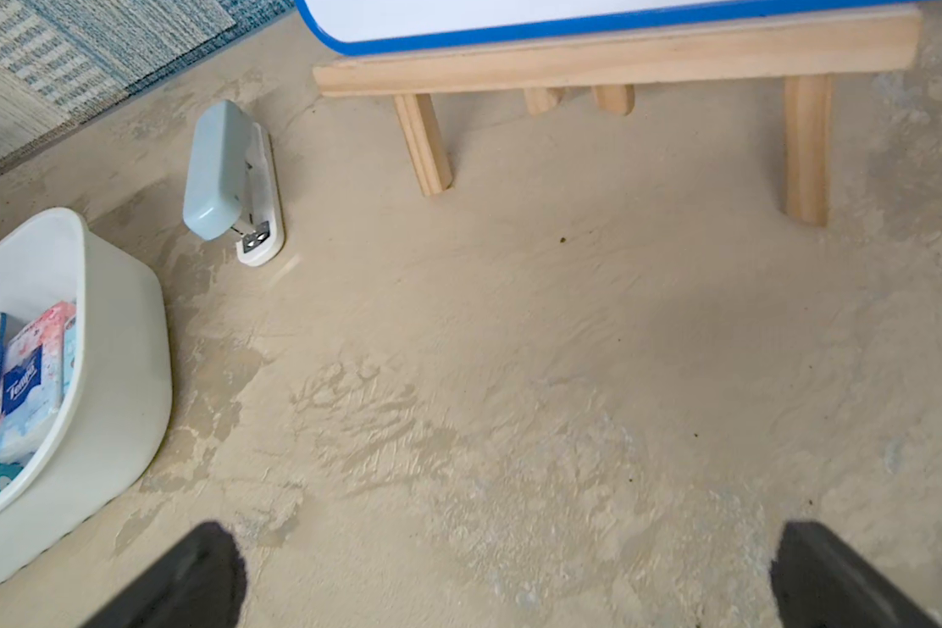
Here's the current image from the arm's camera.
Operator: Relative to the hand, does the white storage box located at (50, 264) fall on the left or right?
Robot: Left.
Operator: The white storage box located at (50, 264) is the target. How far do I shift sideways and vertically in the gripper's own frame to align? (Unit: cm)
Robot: Left by 28.9cm, then down by 8.9cm.
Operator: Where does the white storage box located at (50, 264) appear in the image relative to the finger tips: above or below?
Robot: Above.
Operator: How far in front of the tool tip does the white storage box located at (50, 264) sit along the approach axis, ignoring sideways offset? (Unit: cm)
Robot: 24.7cm.
